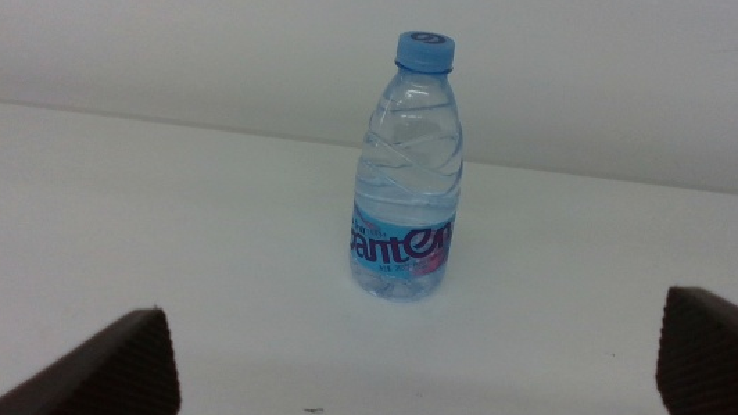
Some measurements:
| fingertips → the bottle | 231 mm |
